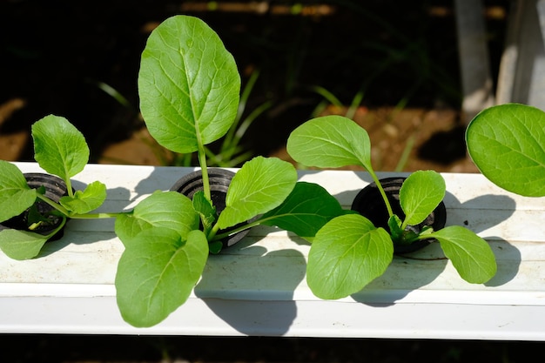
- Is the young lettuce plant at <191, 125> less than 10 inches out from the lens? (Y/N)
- N.
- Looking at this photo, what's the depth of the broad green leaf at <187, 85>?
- 19.4 inches.
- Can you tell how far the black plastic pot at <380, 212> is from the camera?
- 20.5 inches.
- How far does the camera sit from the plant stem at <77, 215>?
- 19.6 inches.
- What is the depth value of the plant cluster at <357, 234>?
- 18.1 inches.
